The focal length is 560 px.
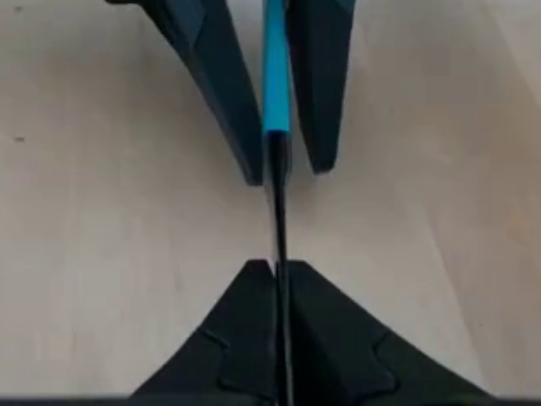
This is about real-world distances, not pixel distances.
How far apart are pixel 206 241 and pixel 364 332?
0.273 feet

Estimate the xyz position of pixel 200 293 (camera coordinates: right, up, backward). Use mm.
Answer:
(-18, -23, -144)

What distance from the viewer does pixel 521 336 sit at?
0.146 metres

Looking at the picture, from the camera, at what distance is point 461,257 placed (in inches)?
6.19

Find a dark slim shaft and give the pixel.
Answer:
[279, 219]

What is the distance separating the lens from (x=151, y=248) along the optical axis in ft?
0.490

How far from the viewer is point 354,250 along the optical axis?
0.509 ft

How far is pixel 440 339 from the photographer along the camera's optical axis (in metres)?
0.143

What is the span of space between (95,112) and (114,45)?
0.032 metres

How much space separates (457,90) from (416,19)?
0.122 feet

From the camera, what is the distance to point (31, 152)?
163 millimetres

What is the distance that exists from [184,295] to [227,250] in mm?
17

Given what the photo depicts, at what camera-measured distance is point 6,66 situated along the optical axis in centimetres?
18.1

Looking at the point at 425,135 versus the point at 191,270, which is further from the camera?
the point at 425,135

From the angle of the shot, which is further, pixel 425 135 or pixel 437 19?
pixel 437 19

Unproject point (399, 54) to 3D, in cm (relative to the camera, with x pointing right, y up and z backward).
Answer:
(4.5, 5.3, -20.1)

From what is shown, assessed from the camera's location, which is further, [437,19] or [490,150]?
[437,19]

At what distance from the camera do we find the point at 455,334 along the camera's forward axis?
144mm
